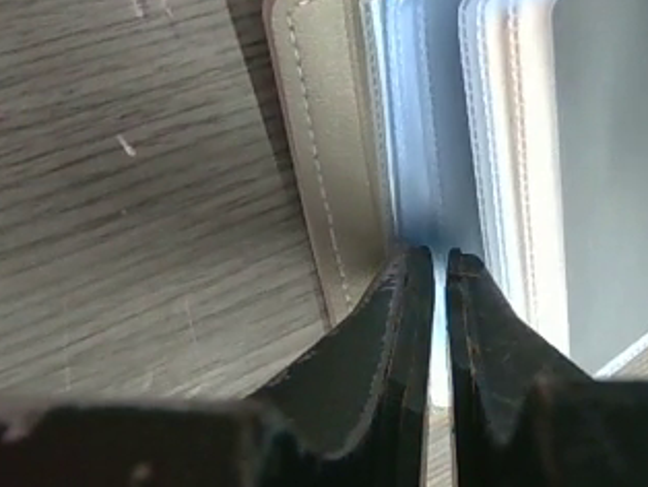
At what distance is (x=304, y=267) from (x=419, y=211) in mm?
23

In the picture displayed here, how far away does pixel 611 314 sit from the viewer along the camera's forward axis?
0.561 ft

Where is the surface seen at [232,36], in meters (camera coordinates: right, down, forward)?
(-0.014, -0.031, 0.123)

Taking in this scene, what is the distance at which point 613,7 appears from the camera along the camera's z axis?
0.446 ft

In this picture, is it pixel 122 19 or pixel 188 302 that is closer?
pixel 122 19

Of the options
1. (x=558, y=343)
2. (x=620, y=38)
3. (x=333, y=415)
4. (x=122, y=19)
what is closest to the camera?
(x=333, y=415)

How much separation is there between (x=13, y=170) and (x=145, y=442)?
0.309 feet

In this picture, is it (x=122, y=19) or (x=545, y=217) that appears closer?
(x=122, y=19)

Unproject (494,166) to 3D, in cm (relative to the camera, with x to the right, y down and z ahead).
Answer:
(3.1, -1.4, 14.3)

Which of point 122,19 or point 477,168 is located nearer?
point 122,19

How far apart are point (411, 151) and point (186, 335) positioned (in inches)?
1.95

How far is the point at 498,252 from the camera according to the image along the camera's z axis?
153 millimetres

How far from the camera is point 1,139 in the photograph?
118 millimetres

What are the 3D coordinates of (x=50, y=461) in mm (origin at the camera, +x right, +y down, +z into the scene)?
(-11, 9, 35)

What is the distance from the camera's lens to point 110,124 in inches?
4.82

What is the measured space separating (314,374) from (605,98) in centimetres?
8.7

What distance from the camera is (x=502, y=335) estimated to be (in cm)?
9.7

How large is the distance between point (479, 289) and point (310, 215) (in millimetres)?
37

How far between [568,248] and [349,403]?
9.0 cm

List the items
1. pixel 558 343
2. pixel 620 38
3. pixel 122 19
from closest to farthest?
pixel 122 19 → pixel 620 38 → pixel 558 343

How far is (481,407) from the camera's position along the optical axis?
7.5 cm

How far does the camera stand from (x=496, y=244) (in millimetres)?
153

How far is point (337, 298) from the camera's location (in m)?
0.152
